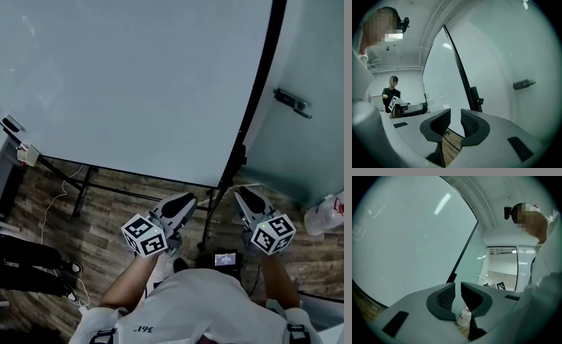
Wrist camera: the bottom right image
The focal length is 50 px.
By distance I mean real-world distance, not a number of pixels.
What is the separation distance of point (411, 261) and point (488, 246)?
173.9 cm

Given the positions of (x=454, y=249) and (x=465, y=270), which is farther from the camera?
(x=465, y=270)

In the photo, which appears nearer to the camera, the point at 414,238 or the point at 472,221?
the point at 414,238

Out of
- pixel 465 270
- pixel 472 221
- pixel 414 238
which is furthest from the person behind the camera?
pixel 465 270

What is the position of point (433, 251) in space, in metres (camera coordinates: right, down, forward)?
(-0.097, -0.031, 0.190)

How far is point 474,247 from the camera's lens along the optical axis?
1.103m

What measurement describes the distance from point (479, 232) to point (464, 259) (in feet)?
4.367

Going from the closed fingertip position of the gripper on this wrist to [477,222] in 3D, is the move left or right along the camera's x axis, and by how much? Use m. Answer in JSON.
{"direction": "right", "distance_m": 0.204}

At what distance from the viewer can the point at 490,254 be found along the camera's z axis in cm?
271.3

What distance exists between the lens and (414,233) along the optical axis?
133 millimetres

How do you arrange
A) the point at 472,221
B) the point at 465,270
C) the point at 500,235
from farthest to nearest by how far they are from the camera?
1. the point at 500,235
2. the point at 465,270
3. the point at 472,221

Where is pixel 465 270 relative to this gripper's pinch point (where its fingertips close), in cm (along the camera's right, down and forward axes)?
(15.1, 19.4, 85.1)

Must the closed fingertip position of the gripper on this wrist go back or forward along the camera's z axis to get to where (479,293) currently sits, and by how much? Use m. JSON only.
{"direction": "back", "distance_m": 0.052}

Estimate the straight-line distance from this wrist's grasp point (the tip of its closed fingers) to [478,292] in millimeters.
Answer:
55

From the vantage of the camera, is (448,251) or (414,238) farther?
(448,251)

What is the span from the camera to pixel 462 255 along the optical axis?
304 mm

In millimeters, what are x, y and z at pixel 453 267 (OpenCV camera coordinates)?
(-24, 48, 263)

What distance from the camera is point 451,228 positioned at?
0.779 ft

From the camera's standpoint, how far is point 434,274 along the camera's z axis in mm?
196

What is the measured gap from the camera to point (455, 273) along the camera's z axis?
272mm

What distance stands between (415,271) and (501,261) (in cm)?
325.0

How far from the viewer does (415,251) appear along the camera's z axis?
144mm

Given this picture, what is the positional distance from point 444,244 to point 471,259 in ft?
2.941

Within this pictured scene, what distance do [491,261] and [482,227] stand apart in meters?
1.894

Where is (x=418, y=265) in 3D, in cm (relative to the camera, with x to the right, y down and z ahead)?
(-14.3, 2.4, 15.2)

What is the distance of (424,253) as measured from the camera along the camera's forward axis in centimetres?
16.5

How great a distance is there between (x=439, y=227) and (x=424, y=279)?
233mm
